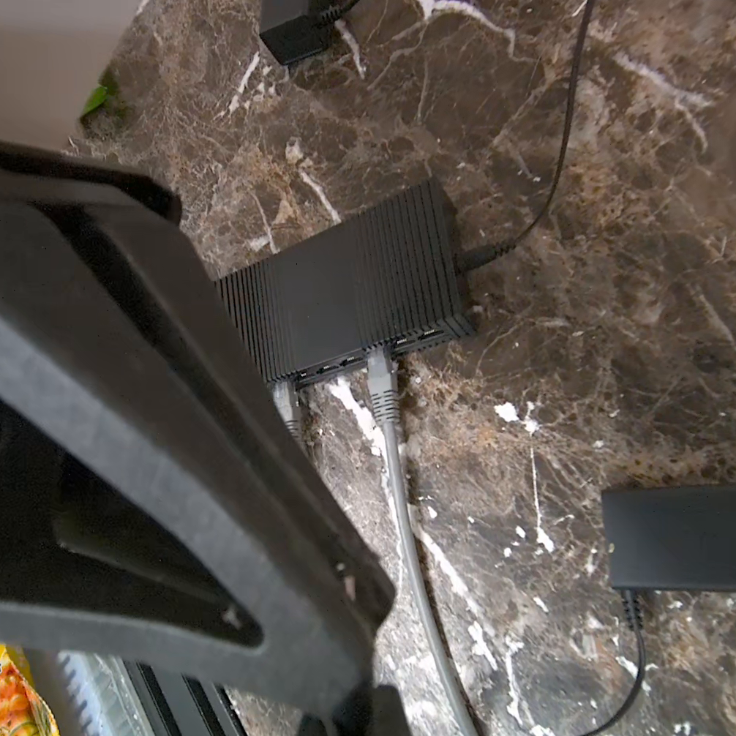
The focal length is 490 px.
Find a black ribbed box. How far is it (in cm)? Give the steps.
Pixel: (366, 284)
Opposite edges: (325, 229), (380, 344)
Size in pixels = sqrt((380 - 325)**2 + (344 - 229)**2) = 127 px
Actual size ~ 6.7 cm
Depth = focal length * actual size / size in pixels = 490 * 6.7 / 127 = 25.9 cm
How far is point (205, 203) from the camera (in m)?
0.334
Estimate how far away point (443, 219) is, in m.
0.223
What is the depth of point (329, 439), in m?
0.271
